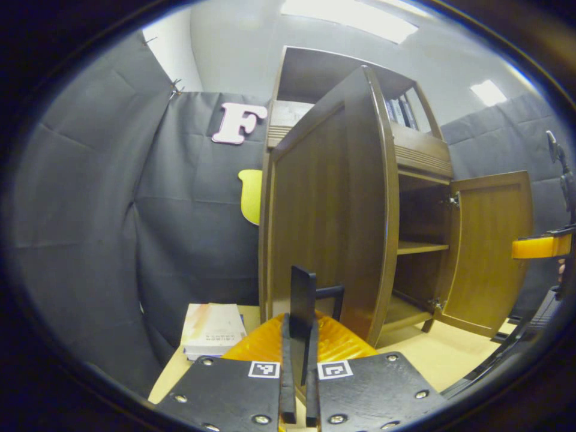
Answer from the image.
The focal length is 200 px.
The direct distance between the surface at 174,150 and the surface at 444,240 works out to 1225 millimetres.
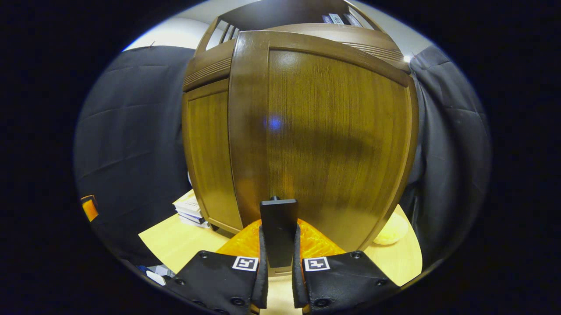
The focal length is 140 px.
The direct distance between the surface at 192,122 and the surface at 188,200 works out to 438 millimetres.
